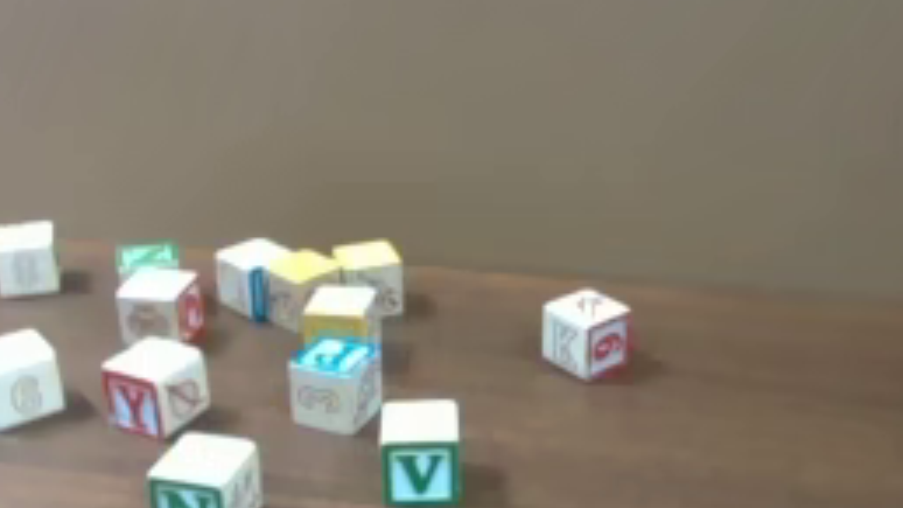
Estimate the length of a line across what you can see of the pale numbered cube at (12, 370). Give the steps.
Actual size ≈ 3.8 cm
Edges: (3, 338), (27, 422)
Size in the image = √((27 − 3)² + (422 − 338)²) = 87 px
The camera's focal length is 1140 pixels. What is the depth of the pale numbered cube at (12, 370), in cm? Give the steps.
Distance from the camera = focal length × actual size ÷ size in the image = 1140 × 3.8 ÷ 87 = 49.8 cm
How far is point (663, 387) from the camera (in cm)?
53.3
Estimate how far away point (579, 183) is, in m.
0.625
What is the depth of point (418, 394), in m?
0.522
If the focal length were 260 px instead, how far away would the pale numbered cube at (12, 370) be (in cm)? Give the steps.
Distance from the camera = focal length × actual size ÷ size in the image = 260 × 3.8 ÷ 87 = 11.4 cm
